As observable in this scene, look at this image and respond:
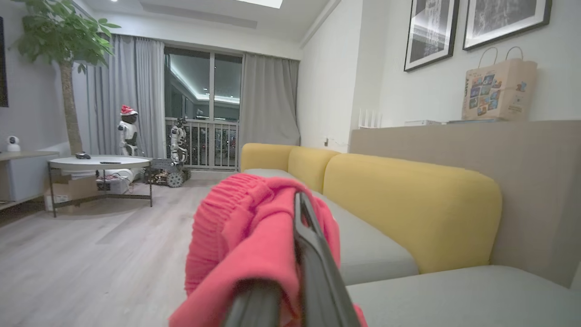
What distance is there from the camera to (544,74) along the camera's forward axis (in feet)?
3.125

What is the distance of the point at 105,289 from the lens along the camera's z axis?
41.39 inches

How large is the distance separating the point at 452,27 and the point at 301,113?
7.513ft

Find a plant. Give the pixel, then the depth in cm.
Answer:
(63, 50), 210.5 cm

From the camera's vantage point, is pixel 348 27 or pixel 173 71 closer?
pixel 348 27

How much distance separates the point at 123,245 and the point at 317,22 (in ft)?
10.334

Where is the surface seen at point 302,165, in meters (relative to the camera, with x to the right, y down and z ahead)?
(0.134, 0.017, 2.346)

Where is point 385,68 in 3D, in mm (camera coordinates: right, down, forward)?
(895, -897, 2128)

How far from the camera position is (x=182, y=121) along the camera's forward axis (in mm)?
3225

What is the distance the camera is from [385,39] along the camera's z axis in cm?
212.8

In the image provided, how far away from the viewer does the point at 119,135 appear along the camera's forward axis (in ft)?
10.014

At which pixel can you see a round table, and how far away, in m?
[98, 164], 1.842 m

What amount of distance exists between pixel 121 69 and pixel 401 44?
3540mm

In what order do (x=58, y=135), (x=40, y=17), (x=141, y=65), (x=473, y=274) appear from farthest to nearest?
1. (x=141, y=65)
2. (x=58, y=135)
3. (x=40, y=17)
4. (x=473, y=274)

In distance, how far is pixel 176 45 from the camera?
3511 mm

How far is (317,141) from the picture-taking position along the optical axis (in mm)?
2863

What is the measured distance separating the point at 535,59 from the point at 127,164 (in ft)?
9.127

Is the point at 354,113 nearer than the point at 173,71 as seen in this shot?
Yes

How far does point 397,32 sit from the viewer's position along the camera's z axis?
1988 mm
